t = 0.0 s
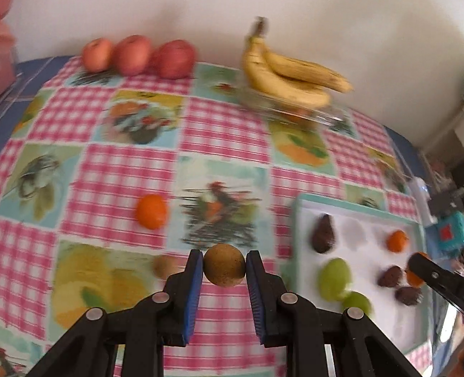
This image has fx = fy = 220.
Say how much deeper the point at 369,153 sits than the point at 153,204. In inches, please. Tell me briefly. Approximately 7.8 inches.
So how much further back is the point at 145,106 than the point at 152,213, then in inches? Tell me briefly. Around 3.6 inches, I think.
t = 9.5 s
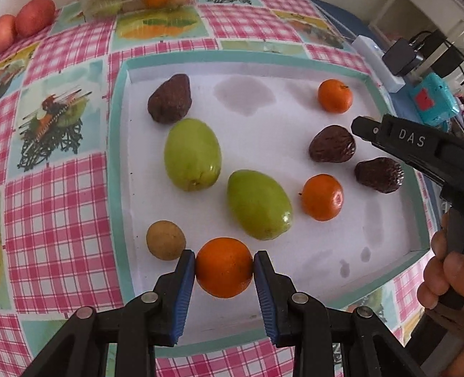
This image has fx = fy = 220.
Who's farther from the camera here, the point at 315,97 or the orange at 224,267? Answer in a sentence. It would be the point at 315,97.
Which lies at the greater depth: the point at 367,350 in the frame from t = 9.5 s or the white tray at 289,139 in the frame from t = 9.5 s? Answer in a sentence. The white tray at 289,139 in the frame from t = 9.5 s is further.
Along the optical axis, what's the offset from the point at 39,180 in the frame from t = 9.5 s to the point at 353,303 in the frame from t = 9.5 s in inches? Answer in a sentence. It's 1.0 inches farther away.
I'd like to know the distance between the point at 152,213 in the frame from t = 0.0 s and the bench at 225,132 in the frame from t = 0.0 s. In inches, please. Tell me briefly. Just about 6.2 inches.
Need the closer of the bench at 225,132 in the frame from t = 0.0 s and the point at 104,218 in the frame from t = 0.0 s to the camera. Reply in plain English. Looks like the point at 104,218 in the frame from t = 0.0 s.
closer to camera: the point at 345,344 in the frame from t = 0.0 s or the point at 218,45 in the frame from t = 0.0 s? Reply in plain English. The point at 345,344 in the frame from t = 0.0 s, I think.
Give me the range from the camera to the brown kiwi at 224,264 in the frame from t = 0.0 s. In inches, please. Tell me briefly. 4.5 inches, roughly.
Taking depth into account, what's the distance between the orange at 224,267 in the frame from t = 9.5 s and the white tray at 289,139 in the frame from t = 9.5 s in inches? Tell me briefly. Close to 5.2 inches.
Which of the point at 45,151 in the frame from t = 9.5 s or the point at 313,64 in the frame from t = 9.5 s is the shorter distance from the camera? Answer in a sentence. The point at 45,151 in the frame from t = 9.5 s sits closer.
